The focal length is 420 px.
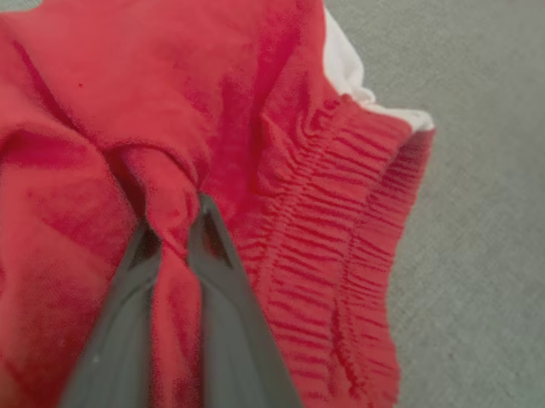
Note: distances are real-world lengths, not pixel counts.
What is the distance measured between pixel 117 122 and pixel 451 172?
15.9 centimetres

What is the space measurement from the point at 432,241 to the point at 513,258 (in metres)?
0.036

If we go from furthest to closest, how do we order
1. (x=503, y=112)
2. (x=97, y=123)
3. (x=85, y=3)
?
(x=503, y=112) → (x=85, y=3) → (x=97, y=123)

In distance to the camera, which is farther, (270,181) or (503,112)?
(503,112)

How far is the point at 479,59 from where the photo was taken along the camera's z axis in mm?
261

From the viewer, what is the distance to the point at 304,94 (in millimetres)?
124

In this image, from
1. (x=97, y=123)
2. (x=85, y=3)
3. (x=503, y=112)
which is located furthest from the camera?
(x=503, y=112)

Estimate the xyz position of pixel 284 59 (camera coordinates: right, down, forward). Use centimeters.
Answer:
(0.3, -4.3, 12.6)

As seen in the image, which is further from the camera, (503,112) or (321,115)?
(503,112)

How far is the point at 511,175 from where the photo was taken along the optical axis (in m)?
0.216

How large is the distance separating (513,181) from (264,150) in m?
0.146

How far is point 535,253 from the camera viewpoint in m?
0.197

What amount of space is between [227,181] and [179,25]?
0.045 meters

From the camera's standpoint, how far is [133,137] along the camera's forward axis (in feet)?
0.303

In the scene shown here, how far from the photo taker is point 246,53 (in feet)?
0.382

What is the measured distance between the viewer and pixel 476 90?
243mm

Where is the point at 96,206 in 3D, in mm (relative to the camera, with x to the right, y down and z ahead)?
(-39, 1, 89)

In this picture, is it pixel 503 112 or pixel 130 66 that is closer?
pixel 130 66

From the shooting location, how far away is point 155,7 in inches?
4.39

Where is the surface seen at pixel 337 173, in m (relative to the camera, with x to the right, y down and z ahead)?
(0.017, -0.008, 0.118)

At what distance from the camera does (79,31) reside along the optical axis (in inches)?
4.12

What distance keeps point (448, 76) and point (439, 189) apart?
80 mm

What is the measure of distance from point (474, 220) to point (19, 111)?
0.179 metres
